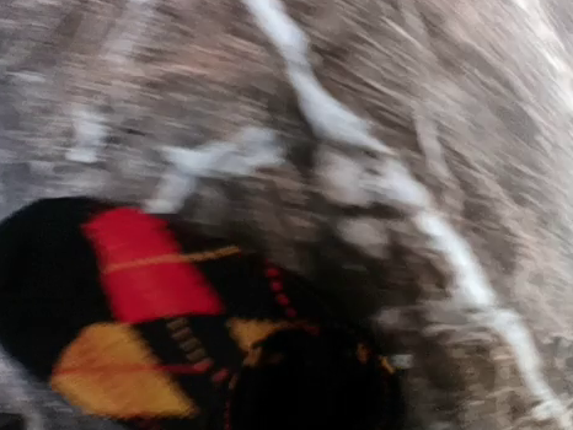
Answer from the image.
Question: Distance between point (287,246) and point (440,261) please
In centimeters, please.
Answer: 3.6

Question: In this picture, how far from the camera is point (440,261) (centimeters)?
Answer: 8.7

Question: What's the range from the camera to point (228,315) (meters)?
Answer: 0.101

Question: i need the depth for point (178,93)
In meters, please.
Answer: 0.110

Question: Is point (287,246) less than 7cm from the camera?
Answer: No.

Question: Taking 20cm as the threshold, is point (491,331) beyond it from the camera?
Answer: No.

